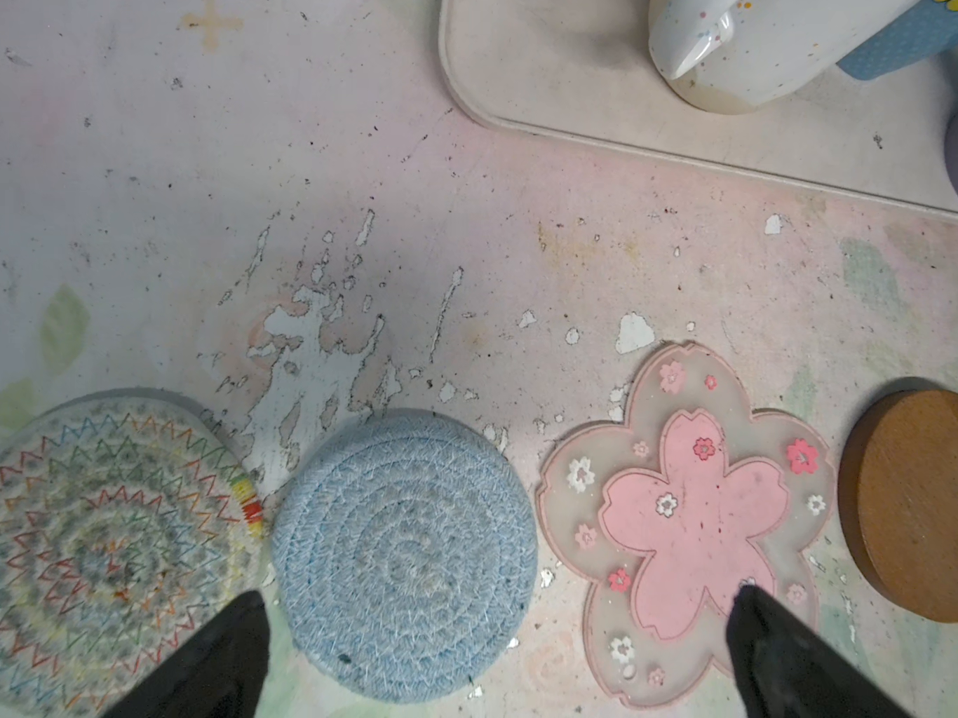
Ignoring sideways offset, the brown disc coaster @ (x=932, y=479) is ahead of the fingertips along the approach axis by 12.4cm.
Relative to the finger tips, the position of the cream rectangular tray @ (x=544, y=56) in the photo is higher.
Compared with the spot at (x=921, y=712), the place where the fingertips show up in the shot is higher.
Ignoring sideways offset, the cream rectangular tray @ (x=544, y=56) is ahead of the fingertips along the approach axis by 20.4cm.
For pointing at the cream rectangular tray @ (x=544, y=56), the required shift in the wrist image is up.
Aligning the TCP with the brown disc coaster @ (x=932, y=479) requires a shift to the right.
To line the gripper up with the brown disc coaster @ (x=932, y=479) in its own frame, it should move 22.9cm right and 8.7cm down.
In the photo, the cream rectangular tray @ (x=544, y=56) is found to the right of the gripper.
